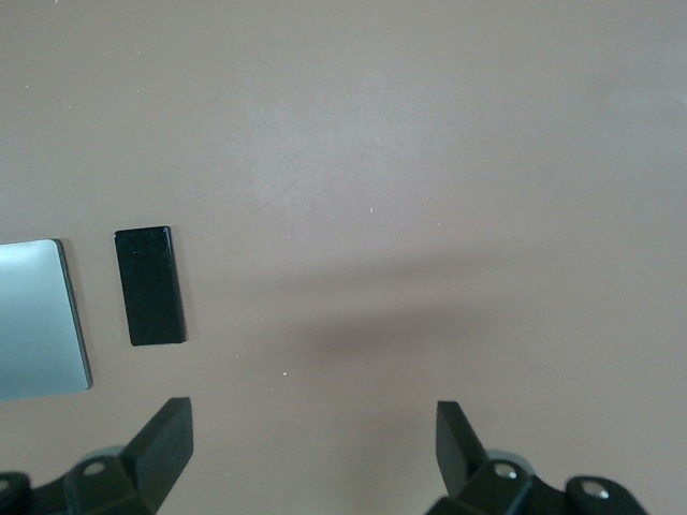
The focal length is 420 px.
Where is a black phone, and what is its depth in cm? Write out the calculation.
Position in the image: (144, 249)
Edges: (141, 229), (159, 343)
Size in pixels = √((159 - 141)² + (343 - 229)²) = 115 px
Physical size ≈ 15.6 cm
Distance = focal length × physical size / size in pixels = 420 × 15.6 / 115 = 57.0 cm
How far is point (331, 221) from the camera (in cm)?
54.0
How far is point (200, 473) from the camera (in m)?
0.59
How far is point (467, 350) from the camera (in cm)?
56.1
